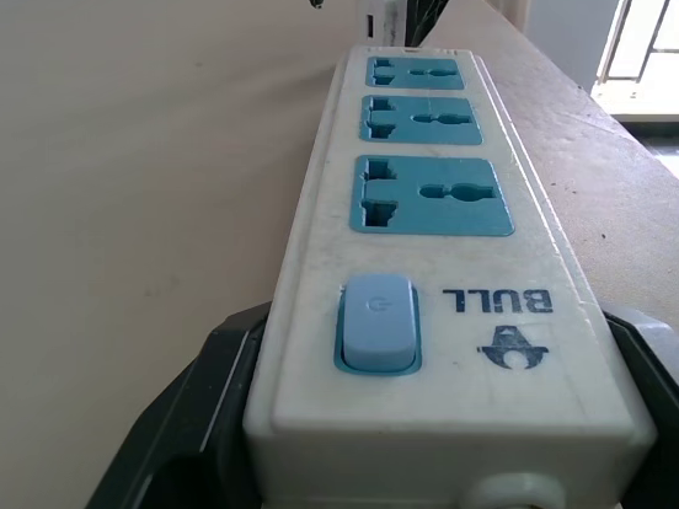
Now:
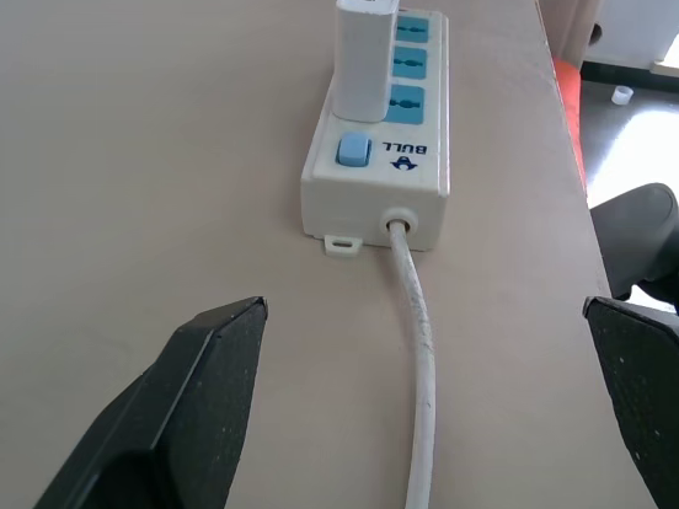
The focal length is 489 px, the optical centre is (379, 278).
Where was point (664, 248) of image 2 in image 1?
out of view
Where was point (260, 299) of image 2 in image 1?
on the gripper
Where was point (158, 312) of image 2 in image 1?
out of view
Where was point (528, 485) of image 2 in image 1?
out of view
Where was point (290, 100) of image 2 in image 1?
[232, 228]
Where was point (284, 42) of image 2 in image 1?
[208, 133]
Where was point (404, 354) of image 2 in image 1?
out of view
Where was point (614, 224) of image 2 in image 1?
out of view
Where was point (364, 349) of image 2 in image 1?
out of view
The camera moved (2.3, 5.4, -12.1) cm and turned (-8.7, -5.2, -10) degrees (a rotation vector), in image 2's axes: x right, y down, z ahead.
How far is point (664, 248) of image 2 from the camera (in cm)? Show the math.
Match in image 1: out of view, so can't triangulate
Estimated depth: about 38.5 cm
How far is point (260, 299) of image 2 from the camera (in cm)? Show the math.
Match in image 1: it moves with the camera, so can't triangulate
Estimated depth: about 10.3 cm
